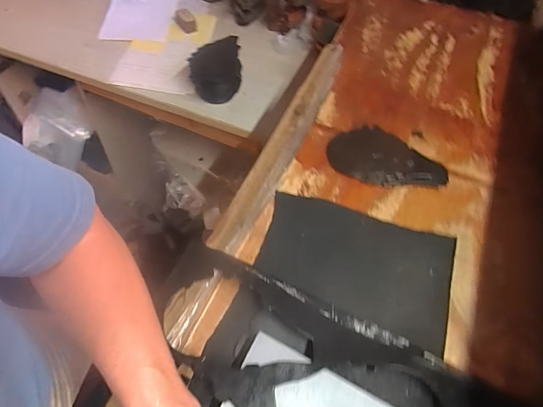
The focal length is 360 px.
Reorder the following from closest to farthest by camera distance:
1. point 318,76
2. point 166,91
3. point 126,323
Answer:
point 126,323
point 318,76
point 166,91

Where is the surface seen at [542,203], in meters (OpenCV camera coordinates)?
(0.362, 0.000, 0.513)

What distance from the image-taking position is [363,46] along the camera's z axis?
2.333 ft

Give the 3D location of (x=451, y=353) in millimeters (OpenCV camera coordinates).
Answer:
(190, 159, 398)

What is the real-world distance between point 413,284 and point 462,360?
0.090 m

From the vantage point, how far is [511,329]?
1.395 feet

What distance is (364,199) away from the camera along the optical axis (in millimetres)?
509

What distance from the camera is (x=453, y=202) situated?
1.688 feet

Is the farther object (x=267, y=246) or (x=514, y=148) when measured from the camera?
(x=514, y=148)

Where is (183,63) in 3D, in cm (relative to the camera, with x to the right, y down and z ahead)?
(-22.7, -35.9, 91.3)

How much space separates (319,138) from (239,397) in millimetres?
379

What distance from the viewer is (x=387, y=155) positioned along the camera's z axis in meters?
0.531

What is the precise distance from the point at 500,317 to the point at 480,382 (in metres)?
0.087

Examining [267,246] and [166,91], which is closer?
[267,246]

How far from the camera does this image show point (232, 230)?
441 mm

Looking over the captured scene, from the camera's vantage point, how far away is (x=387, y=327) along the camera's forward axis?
0.405 metres

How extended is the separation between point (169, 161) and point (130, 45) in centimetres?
50.4

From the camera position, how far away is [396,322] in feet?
1.342

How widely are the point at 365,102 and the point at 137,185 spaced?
3.682 ft

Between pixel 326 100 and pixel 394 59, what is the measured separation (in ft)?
0.598

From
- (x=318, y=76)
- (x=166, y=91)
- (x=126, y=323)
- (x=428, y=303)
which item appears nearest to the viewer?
(x=126, y=323)

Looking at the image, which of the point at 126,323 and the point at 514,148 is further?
the point at 514,148

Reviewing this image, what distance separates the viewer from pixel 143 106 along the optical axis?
0.927m
